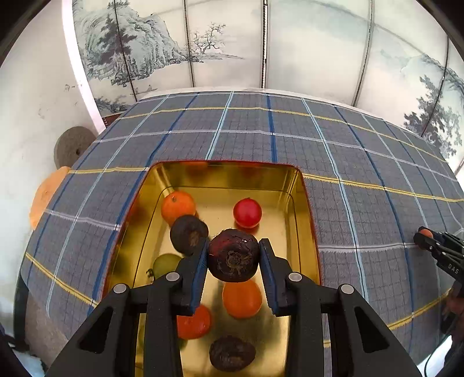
Prompt: Suppose scene points in front of the lens get negative z values. Which object's z is the minimum of the two, the dark brown fruit at pixel [234, 250] or the dark purple round fruit at pixel [189, 232]?
A) the dark brown fruit
B) the dark purple round fruit
Response: B

Prompt: Pulled directly away from the camera, would the red fruit at pixel [247, 210] lead the way ahead of the dark brown fruit at pixel [234, 250]?
A) yes
B) no
Response: A

